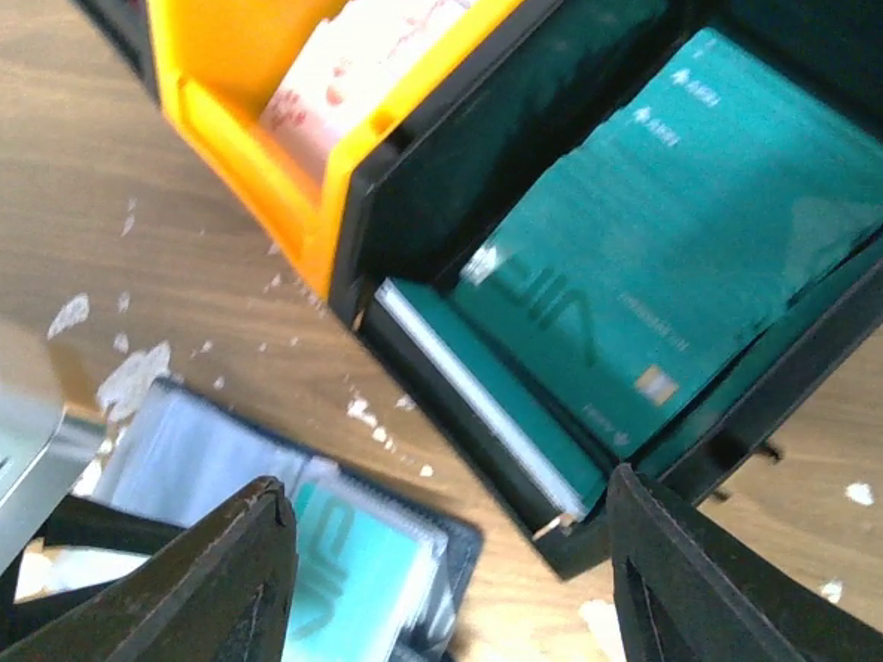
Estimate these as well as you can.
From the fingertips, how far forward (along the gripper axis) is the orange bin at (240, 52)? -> Estimated 18.2 cm.
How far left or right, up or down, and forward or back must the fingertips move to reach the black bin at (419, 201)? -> Move the gripper 1.0 cm to the left, 2.2 cm up and 10.1 cm forward.
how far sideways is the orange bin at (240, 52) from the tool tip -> For the orange bin at (240, 52): 8.4 cm to the left.
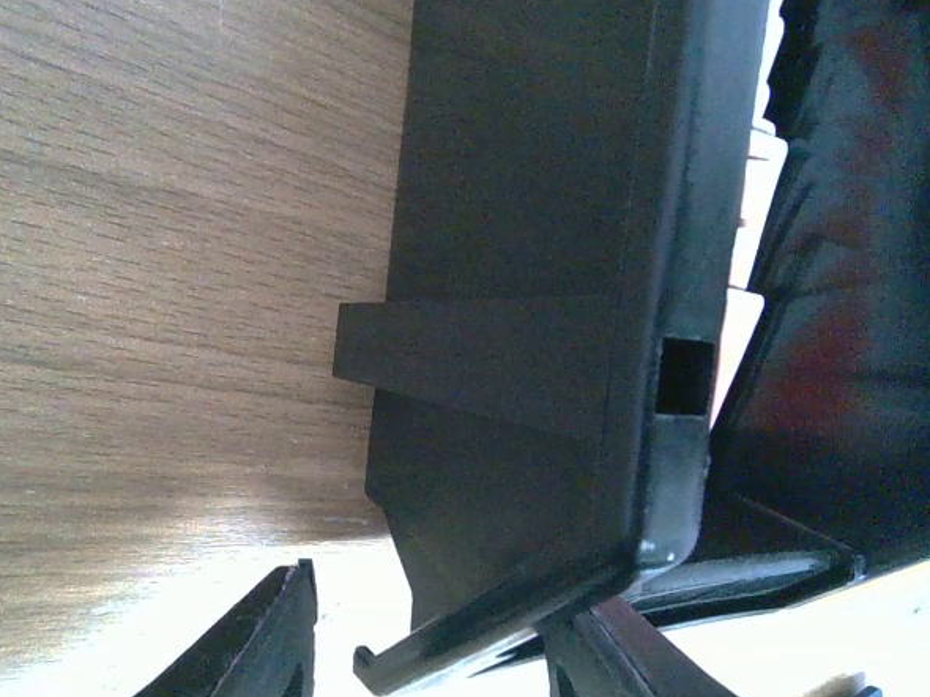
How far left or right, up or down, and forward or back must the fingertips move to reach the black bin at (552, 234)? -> Move the gripper 1.4 cm to the right, 5.6 cm up and 0.1 cm forward.
